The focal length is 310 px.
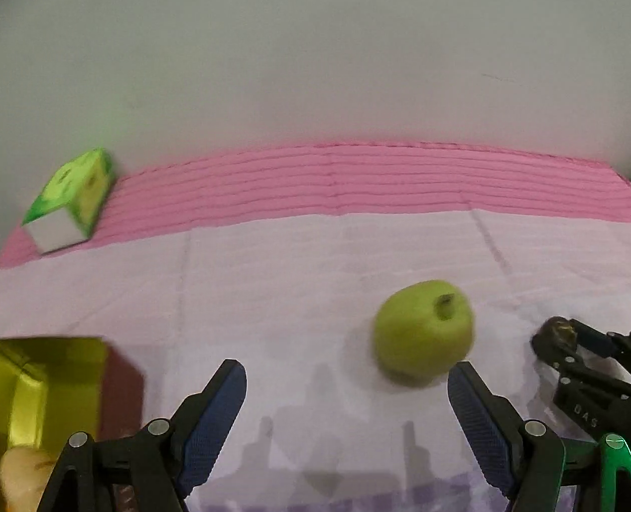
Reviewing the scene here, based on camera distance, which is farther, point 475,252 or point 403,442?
point 475,252

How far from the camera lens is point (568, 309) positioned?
21.6cm

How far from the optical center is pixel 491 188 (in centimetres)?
33.9

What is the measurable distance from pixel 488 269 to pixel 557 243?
126 mm

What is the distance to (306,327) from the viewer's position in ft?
0.724

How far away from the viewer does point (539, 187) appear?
347mm

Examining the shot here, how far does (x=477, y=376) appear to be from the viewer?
0.088m

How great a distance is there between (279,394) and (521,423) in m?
0.155

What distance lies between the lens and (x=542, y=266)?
0.252 m

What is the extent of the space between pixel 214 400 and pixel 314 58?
363 millimetres

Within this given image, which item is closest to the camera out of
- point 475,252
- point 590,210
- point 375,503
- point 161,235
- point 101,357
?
point 375,503

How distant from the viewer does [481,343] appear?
20.3 cm

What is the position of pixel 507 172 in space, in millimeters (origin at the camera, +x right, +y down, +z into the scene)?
(265, -124, 363)

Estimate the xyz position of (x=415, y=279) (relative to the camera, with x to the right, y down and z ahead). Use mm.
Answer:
(83, 19, 247)

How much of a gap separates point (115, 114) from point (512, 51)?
1.766ft

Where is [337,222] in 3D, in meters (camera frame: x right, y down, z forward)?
(0.021, -0.032, 0.296)

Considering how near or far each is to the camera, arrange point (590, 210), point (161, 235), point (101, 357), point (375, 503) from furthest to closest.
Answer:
point (590, 210), point (161, 235), point (101, 357), point (375, 503)

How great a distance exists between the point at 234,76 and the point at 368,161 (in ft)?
0.651

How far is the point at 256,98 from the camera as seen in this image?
0.344 metres

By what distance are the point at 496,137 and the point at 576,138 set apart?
189 mm

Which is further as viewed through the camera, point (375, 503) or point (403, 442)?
point (403, 442)

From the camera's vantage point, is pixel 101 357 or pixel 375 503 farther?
pixel 101 357

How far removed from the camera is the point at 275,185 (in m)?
0.338
